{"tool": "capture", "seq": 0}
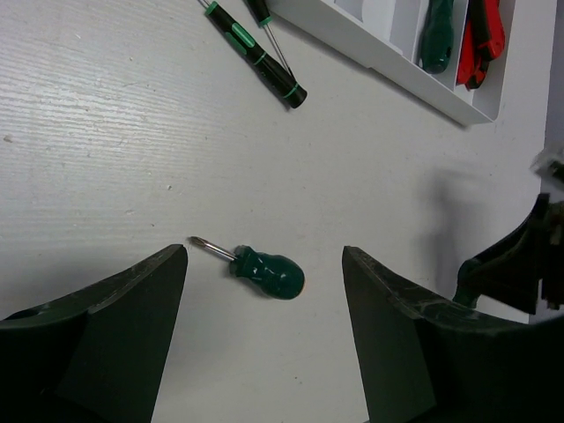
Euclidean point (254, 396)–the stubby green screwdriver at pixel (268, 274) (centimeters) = 11.6
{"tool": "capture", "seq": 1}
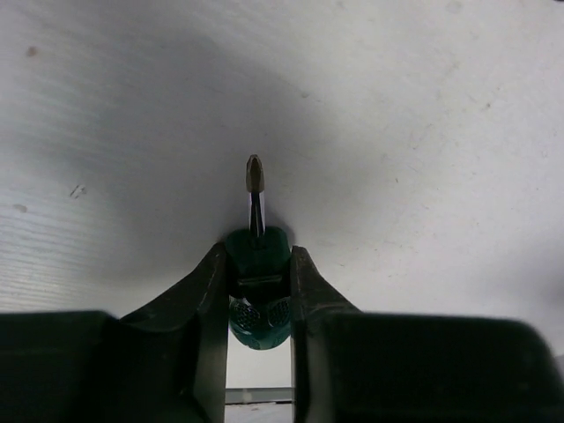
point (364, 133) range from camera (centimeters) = 11.4
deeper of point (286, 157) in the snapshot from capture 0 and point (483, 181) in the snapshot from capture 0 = point (483, 181) in the snapshot from capture 0
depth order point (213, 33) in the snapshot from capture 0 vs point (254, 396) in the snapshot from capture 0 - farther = point (254, 396) in the snapshot from capture 0
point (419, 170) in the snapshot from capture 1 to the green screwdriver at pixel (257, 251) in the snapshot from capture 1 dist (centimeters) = 7.0
